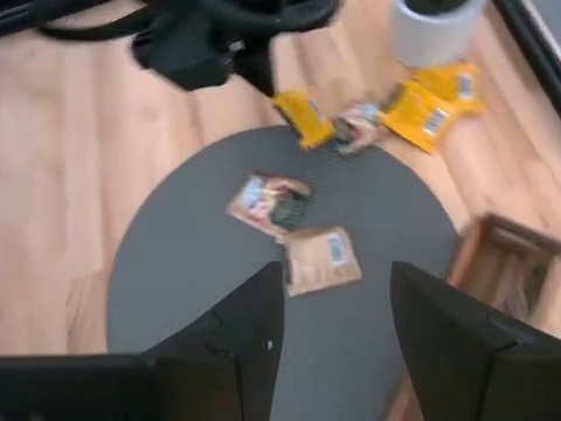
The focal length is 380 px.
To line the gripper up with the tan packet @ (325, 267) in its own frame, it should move 0.9 centimeters to the right and 12.6 centimeters down.
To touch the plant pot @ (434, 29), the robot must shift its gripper 12.2 centimeters to the right, 9.6 centimeters up and 33.4 centimeters forward.
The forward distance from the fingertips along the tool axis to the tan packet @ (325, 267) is 23.5 centimeters.
